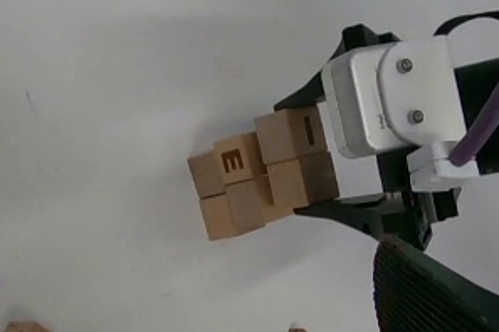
Does a 0.012 metres opening suffice to grasp the cube near (303, 181) across its width? Yes or no?
Answer: No
camera to the cube near (303, 181) distance pls
In m, please. Roughly is fine.
Answer: 0.40
Report the point-to-point distance between the cube near (303, 181) and the tan wood block near (288, 134). In m, please. Roughly is fine.
Answer: 0.03
